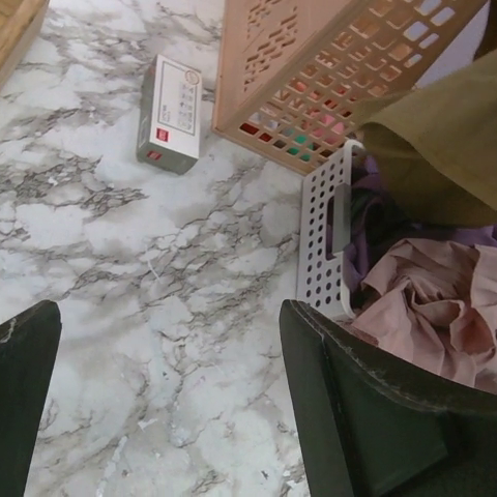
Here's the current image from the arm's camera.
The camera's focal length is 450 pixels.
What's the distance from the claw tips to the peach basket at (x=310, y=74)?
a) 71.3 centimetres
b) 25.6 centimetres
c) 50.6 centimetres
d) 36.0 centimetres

d

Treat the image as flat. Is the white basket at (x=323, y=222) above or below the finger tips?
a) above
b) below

a

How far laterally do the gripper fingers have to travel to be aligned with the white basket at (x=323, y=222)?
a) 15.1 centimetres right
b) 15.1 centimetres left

a

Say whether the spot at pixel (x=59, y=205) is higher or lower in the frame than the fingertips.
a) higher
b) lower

a

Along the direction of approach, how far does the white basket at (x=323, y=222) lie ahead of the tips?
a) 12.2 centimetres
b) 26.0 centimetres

b

